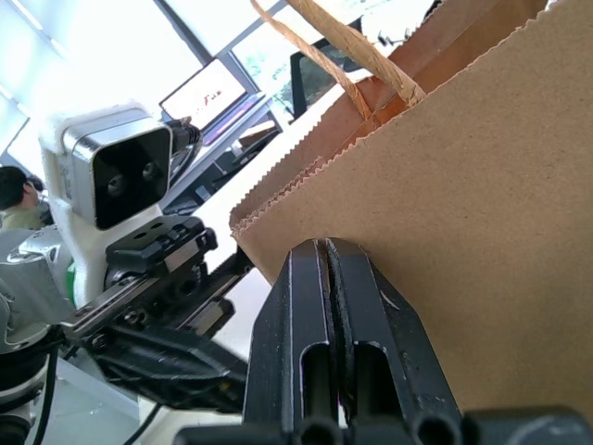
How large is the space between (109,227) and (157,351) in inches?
2.31

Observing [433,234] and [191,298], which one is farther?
[191,298]

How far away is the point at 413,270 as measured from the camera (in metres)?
0.091

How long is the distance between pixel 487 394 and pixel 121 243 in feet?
0.459

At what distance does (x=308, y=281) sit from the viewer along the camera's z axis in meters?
0.076

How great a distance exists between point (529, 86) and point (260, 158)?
2.276ft

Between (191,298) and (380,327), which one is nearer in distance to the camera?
(380,327)

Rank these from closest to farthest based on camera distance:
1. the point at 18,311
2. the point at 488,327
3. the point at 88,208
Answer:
1. the point at 488,327
2. the point at 88,208
3. the point at 18,311

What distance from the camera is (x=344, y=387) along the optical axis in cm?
6.3

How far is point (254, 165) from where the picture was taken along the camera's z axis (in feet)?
2.392

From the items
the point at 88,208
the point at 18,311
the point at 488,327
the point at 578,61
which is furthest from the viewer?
the point at 18,311

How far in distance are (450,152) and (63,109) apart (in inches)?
5.18

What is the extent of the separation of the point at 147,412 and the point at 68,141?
0.286 metres

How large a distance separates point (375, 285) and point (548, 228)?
0.040m

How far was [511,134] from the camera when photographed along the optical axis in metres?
0.074

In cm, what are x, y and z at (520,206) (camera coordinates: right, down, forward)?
(5.0, -0.4, 7.9)

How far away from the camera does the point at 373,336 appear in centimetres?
6.2

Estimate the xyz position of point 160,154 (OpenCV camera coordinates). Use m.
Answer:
(-0.053, -0.028, 0.149)

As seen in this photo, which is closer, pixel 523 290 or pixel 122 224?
pixel 523 290

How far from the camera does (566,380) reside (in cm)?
8.6

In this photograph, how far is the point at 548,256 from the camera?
0.257 feet

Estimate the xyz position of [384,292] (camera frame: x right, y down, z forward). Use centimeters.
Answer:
(1.9, 1.4, 7.3)

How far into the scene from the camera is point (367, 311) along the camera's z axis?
0.067 m
